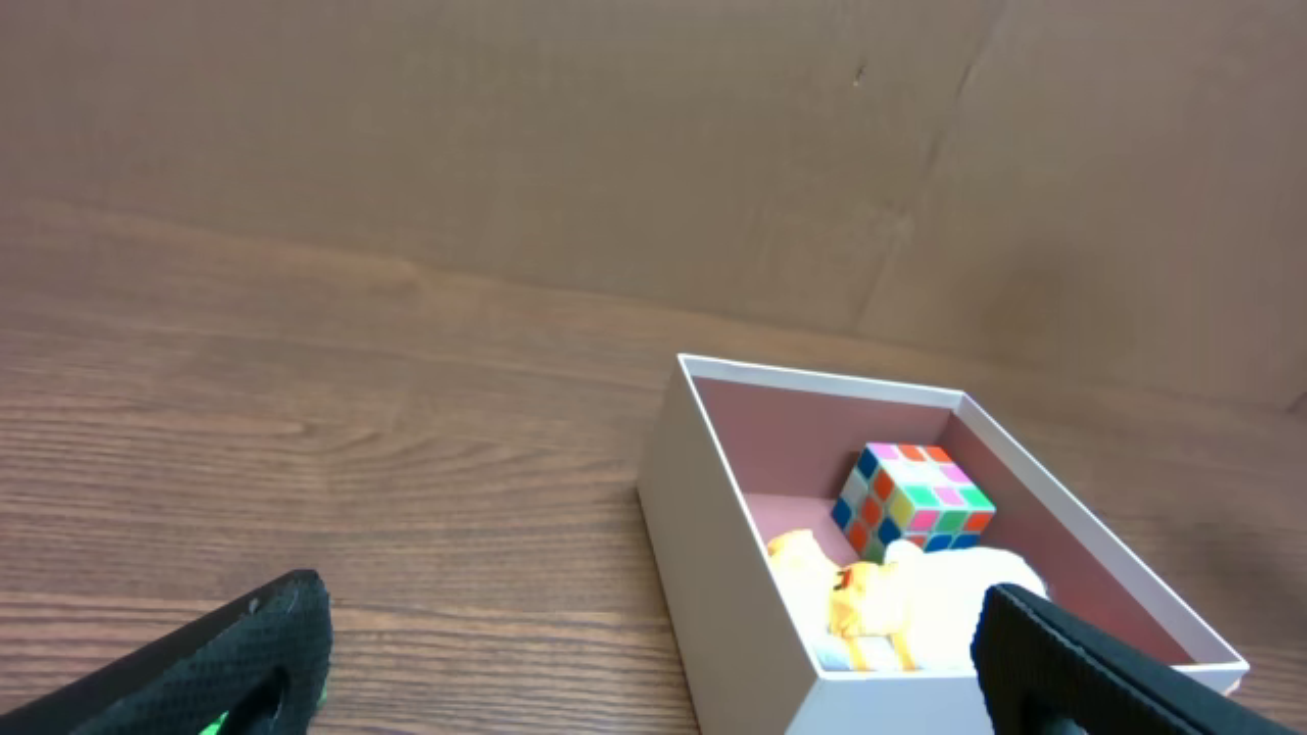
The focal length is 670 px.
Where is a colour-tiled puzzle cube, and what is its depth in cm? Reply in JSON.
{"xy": [909, 497], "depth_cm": 34.5}
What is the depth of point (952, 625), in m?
0.279
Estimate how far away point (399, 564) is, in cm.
30.0
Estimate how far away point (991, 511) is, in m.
0.352
